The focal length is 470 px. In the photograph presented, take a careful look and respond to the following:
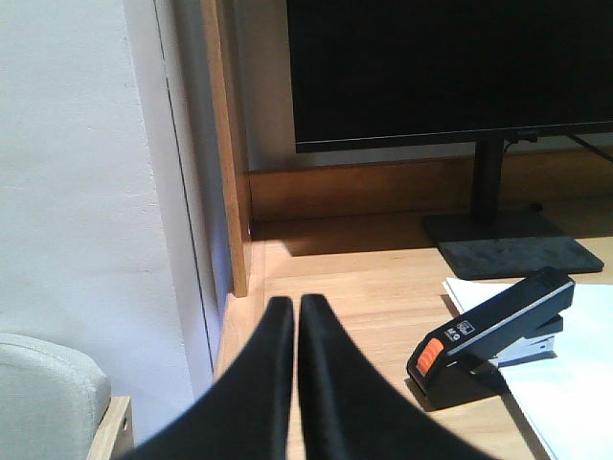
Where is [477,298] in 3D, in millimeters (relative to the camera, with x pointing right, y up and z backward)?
(198, -92, -504)

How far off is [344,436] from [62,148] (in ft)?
1.594

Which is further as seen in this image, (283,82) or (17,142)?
(283,82)

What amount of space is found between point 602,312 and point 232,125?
0.431 metres

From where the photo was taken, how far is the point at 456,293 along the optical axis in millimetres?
502

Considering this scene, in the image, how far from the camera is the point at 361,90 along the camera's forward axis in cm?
52.3

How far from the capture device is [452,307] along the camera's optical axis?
513mm

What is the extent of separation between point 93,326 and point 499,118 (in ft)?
1.727

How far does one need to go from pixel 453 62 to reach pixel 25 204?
0.480 metres

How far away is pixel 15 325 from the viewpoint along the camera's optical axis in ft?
1.807

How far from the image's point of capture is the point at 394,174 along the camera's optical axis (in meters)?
0.736

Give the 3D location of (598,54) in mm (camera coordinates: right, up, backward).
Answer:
(333, 172, -512)

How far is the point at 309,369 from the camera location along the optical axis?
0.286ft

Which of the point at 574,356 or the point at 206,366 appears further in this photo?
the point at 206,366

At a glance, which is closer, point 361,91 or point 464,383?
point 464,383

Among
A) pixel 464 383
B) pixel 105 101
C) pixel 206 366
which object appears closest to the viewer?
pixel 464 383

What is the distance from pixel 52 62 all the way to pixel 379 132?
34.2 centimetres

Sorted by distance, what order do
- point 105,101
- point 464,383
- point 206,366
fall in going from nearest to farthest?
point 464,383, point 105,101, point 206,366

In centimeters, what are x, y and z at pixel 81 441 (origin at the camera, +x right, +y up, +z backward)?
(-21.2, -23.1, -48.0)

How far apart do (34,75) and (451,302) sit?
484 millimetres

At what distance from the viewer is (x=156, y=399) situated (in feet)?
1.971

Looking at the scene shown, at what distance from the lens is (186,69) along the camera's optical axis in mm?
657

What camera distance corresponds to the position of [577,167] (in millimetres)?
742
